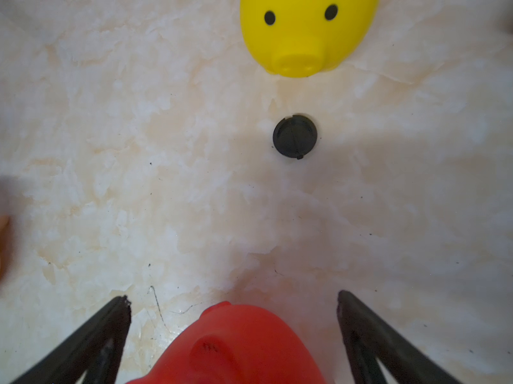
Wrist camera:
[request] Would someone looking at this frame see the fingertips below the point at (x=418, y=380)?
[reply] No
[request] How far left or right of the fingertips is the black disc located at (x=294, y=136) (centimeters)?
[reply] Right by 5.4 cm
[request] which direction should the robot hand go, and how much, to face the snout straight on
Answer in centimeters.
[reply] Right by 4.5 cm, up by 9.5 cm
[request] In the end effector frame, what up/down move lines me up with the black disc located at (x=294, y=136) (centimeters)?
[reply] Up by 3.8 cm
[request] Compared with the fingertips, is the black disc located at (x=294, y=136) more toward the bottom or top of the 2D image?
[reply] Top
